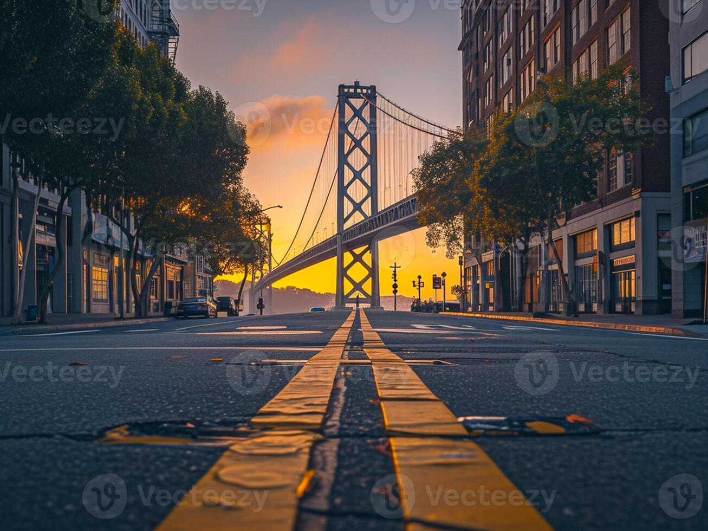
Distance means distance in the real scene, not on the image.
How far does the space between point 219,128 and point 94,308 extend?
1930cm

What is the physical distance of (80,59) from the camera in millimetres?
19434

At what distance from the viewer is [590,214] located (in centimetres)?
3928

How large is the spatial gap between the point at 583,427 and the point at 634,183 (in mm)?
33721

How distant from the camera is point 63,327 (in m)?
19.9

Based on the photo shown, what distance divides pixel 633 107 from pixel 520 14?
82.7 ft

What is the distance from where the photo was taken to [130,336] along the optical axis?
1179cm

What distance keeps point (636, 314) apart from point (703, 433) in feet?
109

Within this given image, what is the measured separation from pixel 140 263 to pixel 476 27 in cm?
3470

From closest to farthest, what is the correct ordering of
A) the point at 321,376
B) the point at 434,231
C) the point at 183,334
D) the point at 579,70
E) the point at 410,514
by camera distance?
1. the point at 410,514
2. the point at 321,376
3. the point at 183,334
4. the point at 579,70
5. the point at 434,231

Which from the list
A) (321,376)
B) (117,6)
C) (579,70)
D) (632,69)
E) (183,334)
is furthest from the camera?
(579,70)

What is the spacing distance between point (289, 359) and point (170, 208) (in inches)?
1212

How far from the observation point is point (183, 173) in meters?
29.3

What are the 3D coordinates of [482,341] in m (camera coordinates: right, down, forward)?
(1.58, 0.93, 9.09)

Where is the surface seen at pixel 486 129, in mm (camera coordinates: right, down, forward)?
(9361, -9565, 52282)

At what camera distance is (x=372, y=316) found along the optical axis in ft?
97.1

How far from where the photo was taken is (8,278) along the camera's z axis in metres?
30.3

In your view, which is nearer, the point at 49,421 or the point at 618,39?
the point at 49,421

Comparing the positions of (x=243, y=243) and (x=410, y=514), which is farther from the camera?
(x=243, y=243)

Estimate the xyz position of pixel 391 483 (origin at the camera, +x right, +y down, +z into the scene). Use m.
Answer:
(0.08, 0.48, 1.65)

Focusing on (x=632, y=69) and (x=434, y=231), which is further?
(x=434, y=231)

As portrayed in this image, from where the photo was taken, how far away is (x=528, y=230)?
1431 inches

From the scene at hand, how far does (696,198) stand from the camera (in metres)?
28.0
